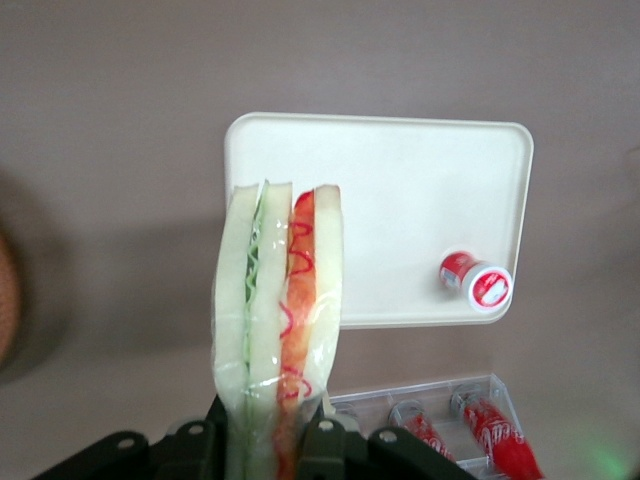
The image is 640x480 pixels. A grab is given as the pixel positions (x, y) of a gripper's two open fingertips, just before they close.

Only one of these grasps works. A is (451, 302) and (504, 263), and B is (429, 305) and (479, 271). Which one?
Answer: A

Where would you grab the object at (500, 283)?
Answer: [[458, 307], [494, 254]]

